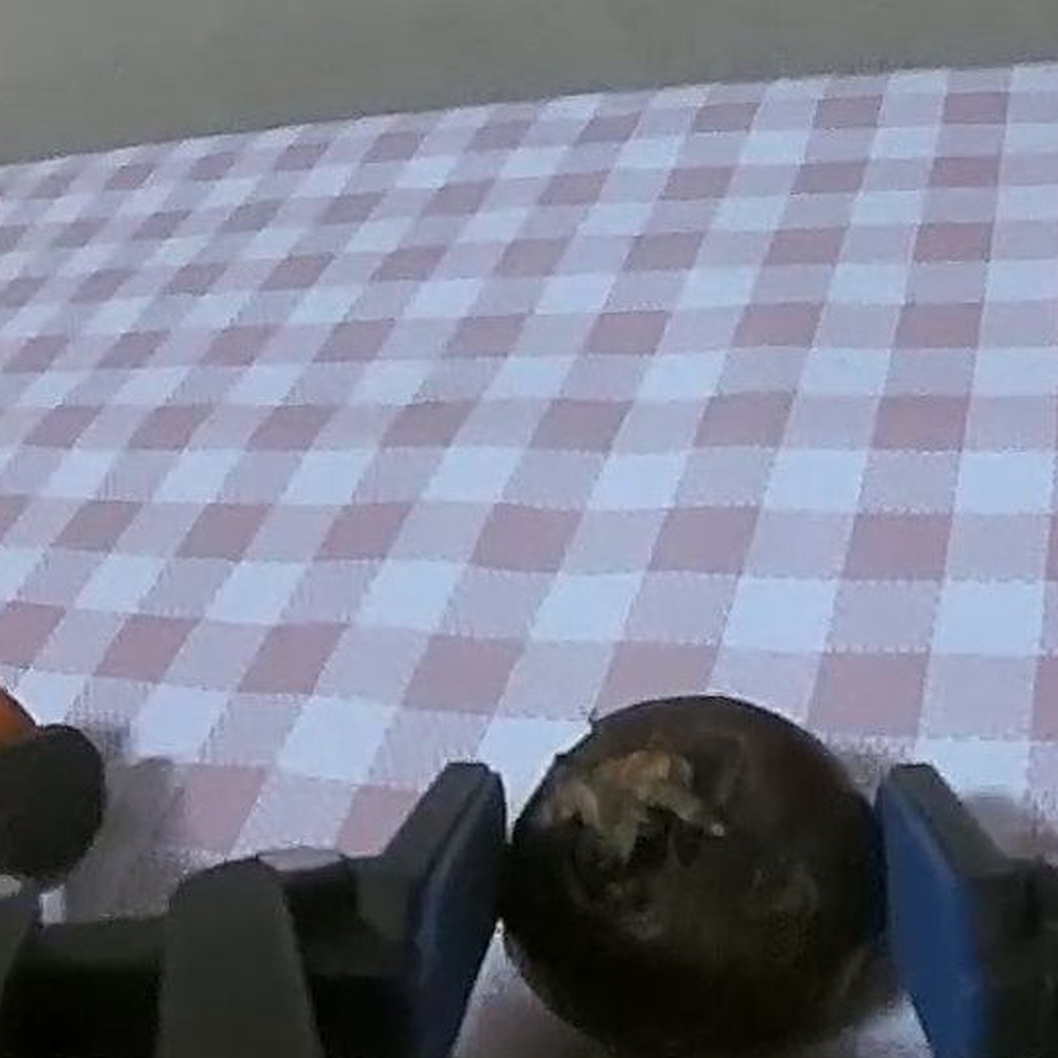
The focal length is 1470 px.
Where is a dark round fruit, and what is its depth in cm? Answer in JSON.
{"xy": [689, 899], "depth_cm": 12.6}
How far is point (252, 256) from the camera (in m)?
0.337
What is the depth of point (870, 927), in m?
0.133
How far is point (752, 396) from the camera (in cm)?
25.2
